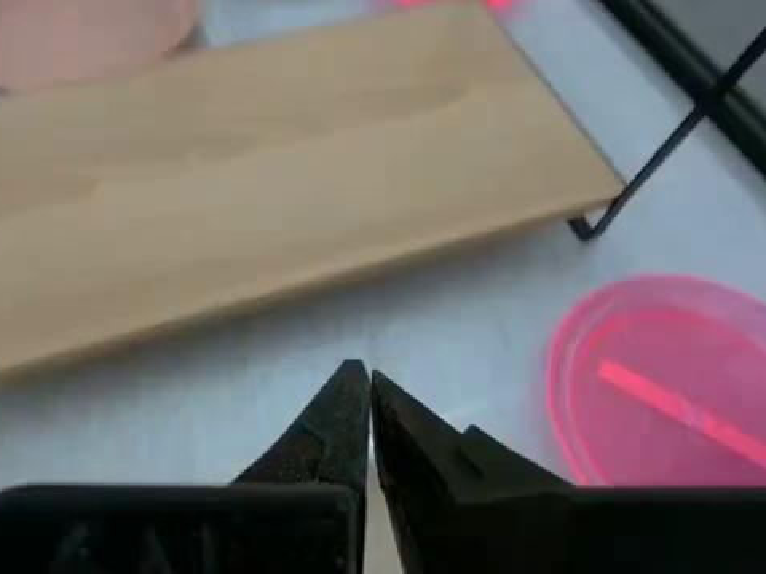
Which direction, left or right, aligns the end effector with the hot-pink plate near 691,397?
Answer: right
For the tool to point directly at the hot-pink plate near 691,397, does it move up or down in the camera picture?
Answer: down
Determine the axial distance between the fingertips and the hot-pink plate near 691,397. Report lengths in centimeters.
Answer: 13.9 cm
